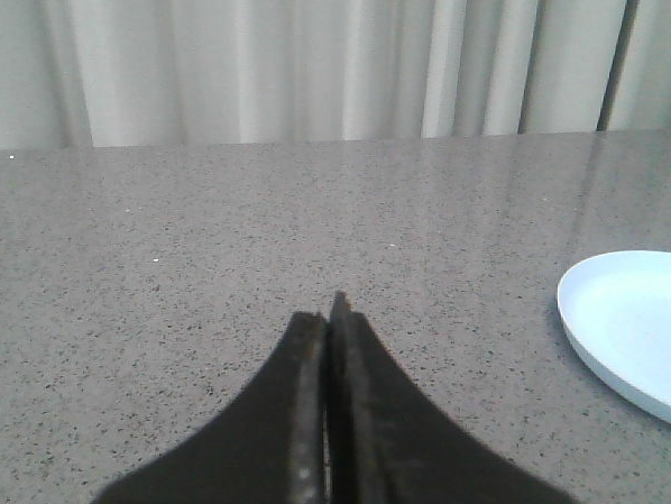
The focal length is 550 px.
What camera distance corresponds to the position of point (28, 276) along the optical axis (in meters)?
0.427

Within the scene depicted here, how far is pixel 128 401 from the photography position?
1.049 ft

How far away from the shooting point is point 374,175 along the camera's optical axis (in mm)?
614

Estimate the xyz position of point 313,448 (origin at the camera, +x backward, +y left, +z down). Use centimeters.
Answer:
(-7.1, 0.3, 2.5)

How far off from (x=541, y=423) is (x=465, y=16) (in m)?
0.522

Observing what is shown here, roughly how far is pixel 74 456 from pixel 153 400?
0.157 feet

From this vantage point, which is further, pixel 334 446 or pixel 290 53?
pixel 290 53

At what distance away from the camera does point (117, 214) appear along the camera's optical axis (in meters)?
0.522

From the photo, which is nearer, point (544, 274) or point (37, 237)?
point (544, 274)

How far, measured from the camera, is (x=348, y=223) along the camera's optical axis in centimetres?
51.2

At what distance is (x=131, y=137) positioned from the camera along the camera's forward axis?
0.671 m

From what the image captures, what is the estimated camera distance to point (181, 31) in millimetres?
633

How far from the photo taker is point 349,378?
92 mm

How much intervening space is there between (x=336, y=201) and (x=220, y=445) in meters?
0.489

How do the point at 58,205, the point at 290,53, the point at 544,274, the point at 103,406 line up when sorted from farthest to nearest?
the point at 290,53
the point at 58,205
the point at 544,274
the point at 103,406

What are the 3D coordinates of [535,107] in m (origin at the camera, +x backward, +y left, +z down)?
(-0.748, -0.273, -0.198)

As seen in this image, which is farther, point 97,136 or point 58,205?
point 97,136

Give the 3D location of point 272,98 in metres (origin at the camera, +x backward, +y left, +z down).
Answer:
(-0.680, 0.079, -0.192)

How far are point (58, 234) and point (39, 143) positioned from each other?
0.806 ft

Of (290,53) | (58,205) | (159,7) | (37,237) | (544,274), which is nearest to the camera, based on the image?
(544,274)

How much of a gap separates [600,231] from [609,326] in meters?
0.152

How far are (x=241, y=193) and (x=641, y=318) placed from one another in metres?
0.371

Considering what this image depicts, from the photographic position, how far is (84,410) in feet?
1.028
